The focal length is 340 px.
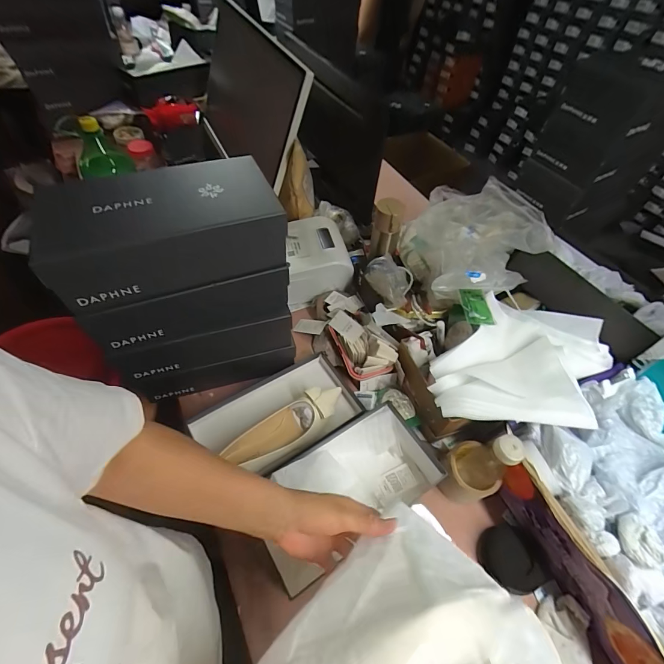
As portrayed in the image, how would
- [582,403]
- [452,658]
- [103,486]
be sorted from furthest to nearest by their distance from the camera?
[582,403]
[103,486]
[452,658]

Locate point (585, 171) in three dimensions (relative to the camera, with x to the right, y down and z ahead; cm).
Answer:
(54.8, -34.8, 74.1)

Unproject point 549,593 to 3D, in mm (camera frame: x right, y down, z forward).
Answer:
(340, 410, 537)

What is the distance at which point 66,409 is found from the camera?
0.866 ft

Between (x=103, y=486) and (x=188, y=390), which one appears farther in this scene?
(x=188, y=390)

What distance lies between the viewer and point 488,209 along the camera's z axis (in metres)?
0.766

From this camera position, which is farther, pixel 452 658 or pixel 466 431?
pixel 466 431

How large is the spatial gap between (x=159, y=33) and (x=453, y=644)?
5.908 ft

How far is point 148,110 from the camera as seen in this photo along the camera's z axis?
3.131ft

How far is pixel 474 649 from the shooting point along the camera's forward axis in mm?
284

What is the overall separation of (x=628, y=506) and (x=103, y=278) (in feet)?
2.563

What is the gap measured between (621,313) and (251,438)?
75.2 centimetres

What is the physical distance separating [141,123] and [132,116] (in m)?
0.032

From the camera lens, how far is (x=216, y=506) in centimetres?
36.0

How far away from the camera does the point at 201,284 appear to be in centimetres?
49.1

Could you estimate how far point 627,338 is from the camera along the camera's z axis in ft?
2.149

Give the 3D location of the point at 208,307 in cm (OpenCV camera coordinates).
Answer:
(-19.3, -3.8, 53.5)

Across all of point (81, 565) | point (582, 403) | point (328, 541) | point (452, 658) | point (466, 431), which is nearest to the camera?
point (81, 565)

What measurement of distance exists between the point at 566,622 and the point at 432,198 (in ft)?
2.854

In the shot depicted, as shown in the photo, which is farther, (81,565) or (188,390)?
(188,390)

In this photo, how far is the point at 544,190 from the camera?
0.822 meters

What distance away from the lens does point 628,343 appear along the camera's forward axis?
25.58 inches

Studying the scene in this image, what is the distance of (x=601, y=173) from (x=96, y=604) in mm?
1020
